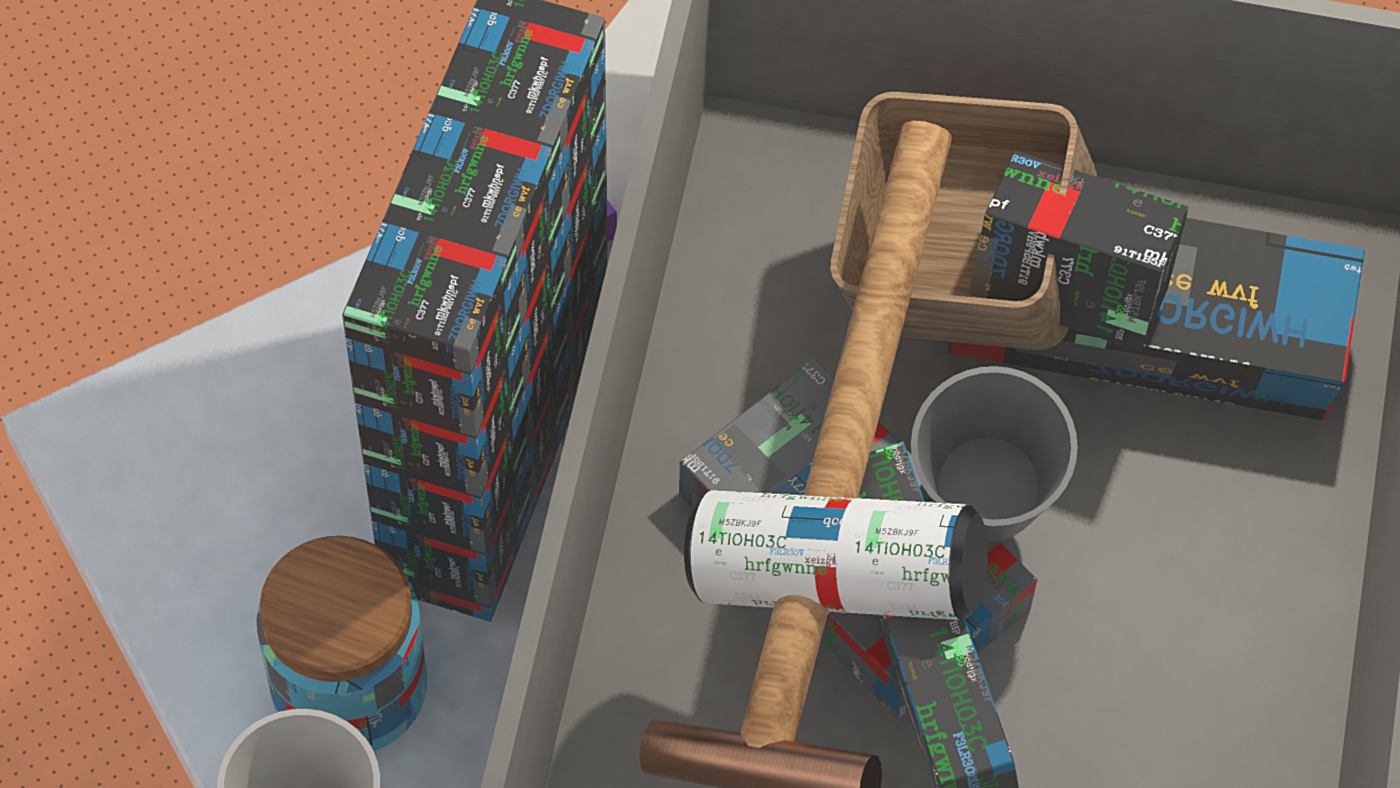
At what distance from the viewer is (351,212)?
2.617 m

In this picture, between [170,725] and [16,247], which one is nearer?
[170,725]

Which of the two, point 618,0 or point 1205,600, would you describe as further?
point 618,0

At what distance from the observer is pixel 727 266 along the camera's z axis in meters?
1.892

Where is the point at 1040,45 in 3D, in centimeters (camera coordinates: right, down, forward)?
(17.5, -17.9, 184.2)

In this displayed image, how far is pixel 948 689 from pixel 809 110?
422 millimetres

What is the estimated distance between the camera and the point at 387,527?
1.735 m

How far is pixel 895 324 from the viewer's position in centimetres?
170.1

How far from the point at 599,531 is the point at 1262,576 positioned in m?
0.336

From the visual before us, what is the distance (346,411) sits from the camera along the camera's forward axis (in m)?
1.850

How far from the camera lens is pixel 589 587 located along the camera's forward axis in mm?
1790

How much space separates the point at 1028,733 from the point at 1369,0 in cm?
111.7

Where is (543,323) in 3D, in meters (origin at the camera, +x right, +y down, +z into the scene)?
(-0.074, -0.033, 1.701)

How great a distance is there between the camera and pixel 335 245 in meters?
2.603

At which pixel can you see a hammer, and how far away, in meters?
(829,477), 1.673 meters

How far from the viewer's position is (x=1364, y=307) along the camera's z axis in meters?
1.887

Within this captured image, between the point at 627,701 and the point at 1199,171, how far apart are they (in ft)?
1.412

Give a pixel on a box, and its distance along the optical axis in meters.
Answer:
[483,299], 1.561 meters
